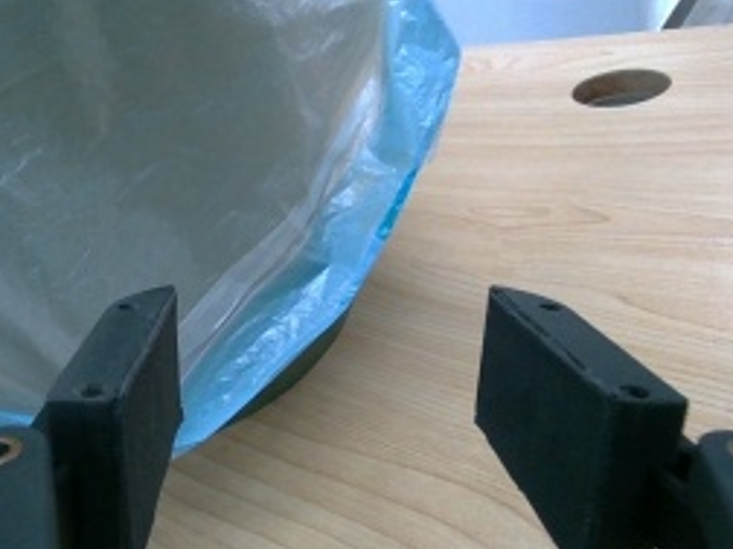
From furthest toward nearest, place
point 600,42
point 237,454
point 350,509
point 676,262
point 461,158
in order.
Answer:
point 600,42, point 461,158, point 676,262, point 237,454, point 350,509

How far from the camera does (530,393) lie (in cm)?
9.1

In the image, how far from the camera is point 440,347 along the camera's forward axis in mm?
245

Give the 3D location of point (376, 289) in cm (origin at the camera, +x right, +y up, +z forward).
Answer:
(0.3, -0.7, 28.3)

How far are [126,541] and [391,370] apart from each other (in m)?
0.17

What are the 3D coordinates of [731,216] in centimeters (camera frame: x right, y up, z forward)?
(14.1, 2.2, 27.1)

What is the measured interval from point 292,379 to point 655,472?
0.18 metres

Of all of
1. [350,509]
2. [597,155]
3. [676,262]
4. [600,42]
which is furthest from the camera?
[600,42]

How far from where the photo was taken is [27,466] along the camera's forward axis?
0.06 meters

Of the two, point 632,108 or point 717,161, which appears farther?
point 632,108

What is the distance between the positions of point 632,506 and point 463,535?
115mm

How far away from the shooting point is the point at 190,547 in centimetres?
19.3

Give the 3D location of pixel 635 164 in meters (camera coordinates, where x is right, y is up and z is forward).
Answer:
(0.124, 0.051, 0.318)

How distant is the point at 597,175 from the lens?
31.6 centimetres

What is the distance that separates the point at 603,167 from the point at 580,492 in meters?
0.27

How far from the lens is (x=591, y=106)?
0.40 meters

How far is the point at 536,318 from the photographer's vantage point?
0.10m

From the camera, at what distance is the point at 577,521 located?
79mm

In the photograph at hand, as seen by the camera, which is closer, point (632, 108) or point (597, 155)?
point (597, 155)

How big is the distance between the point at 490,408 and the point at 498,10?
1859 millimetres

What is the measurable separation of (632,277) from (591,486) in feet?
0.63

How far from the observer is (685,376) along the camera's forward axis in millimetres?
211

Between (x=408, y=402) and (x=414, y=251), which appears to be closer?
(x=408, y=402)
